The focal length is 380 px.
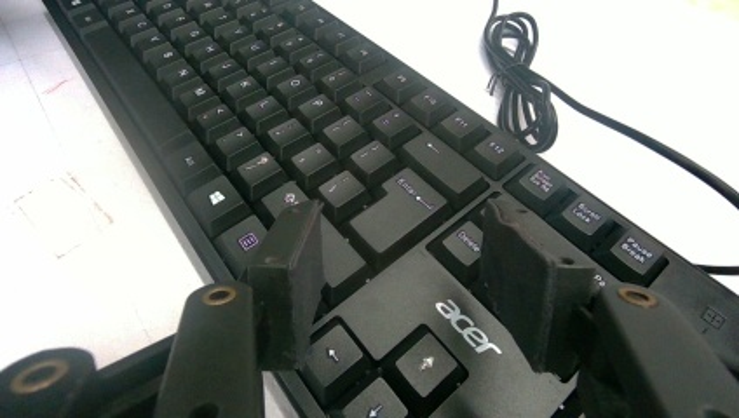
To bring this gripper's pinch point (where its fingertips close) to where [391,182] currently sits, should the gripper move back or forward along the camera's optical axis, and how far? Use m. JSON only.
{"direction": "forward", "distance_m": 0.030}

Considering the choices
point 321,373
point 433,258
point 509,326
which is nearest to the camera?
point 509,326

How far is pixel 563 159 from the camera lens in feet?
0.59

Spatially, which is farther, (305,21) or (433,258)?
(305,21)

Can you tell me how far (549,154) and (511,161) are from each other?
4.6cm

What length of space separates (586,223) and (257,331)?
4.62 inches

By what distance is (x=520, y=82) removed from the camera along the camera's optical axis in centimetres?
19.3

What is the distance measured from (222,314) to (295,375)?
5.5 cm

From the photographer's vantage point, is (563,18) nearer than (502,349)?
No

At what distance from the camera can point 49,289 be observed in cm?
13.9

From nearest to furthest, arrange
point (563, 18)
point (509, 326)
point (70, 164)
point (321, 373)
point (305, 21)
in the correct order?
1. point (509, 326)
2. point (321, 373)
3. point (70, 164)
4. point (305, 21)
5. point (563, 18)

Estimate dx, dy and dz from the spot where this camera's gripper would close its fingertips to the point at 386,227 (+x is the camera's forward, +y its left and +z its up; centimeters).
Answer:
(1.9, 0.3, 0.0)

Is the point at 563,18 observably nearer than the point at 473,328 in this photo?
No

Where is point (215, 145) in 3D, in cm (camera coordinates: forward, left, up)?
(15.7, 6.4, 2.6)

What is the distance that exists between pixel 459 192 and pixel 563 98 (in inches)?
2.83

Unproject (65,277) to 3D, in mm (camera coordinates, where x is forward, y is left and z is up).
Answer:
(142, 115, -26)

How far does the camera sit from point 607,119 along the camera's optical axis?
0.14 meters

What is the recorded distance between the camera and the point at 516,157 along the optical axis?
151 millimetres

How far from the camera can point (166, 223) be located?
0.514 ft

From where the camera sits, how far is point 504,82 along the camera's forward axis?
20.5cm

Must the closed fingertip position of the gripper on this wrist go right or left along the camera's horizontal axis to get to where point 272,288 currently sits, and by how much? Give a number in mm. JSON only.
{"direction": "left", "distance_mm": 27}

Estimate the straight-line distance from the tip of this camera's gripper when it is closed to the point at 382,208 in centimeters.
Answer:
2.5

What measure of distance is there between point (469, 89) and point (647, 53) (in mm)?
125

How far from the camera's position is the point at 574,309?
7.0cm

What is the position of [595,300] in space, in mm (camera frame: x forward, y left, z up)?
(68, -41, -17)

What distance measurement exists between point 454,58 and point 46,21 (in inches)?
10.37

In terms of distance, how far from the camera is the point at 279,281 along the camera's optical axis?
71mm
